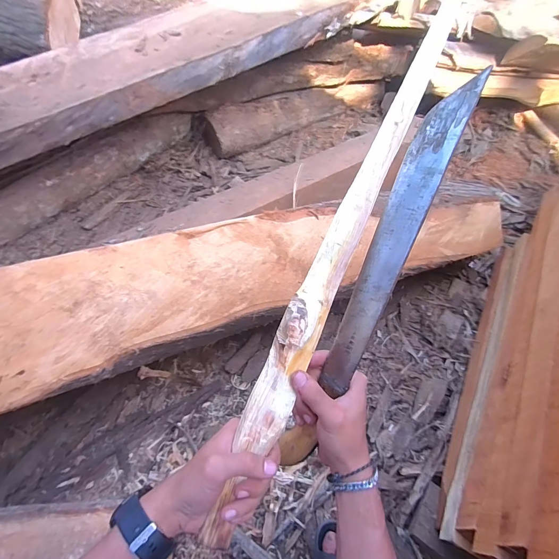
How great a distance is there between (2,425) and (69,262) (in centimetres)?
55.0

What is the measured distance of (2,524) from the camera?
22.63 inches

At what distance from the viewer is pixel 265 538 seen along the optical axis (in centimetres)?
75.6

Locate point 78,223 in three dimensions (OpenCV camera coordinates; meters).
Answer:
(-0.749, -0.209, 1.239)

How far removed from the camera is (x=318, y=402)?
1.010ft

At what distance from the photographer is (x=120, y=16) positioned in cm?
137.0

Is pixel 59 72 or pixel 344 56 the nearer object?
pixel 59 72

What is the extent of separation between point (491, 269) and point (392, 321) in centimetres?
46.2

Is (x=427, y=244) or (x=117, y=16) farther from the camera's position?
(x=117, y=16)

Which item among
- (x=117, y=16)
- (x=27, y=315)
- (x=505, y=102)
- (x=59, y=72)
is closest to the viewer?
(x=27, y=315)

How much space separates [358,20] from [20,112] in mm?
1254

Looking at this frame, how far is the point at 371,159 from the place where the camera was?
32.7 centimetres

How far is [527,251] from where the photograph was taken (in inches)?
40.49

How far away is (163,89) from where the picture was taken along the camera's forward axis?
1051mm

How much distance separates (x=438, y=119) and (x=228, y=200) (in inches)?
38.07

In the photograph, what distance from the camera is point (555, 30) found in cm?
152.6

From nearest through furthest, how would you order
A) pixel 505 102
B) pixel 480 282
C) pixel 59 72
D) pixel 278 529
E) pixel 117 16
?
pixel 278 529 < pixel 59 72 < pixel 480 282 < pixel 117 16 < pixel 505 102

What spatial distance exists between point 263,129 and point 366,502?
1.53 metres

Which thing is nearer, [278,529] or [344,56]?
[278,529]

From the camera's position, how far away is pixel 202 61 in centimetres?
106.8

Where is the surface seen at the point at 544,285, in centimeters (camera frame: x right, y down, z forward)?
(64.3, 1.5, 80.6)

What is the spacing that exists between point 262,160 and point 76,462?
51.51 inches

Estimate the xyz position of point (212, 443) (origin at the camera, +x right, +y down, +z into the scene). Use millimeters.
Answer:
(-64, 159, 320)
